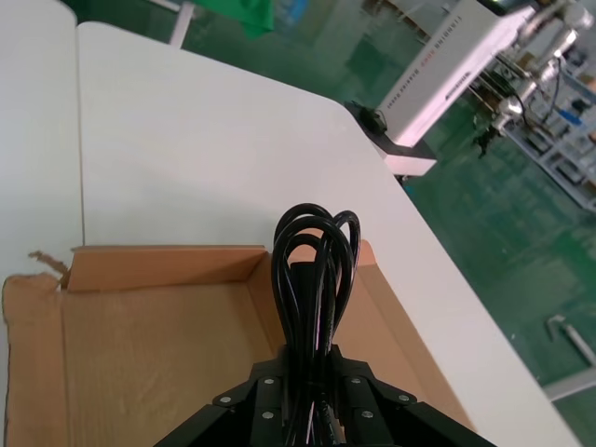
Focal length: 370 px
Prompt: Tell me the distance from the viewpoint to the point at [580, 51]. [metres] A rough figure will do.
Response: 4.00

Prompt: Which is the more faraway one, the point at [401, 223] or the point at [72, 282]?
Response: point at [401, 223]

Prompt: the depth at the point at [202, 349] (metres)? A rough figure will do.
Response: 0.32

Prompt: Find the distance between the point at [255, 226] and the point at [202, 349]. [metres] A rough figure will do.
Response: 0.18

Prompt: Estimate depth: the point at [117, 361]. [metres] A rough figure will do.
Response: 0.28

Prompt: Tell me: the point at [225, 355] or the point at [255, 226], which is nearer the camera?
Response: point at [225, 355]

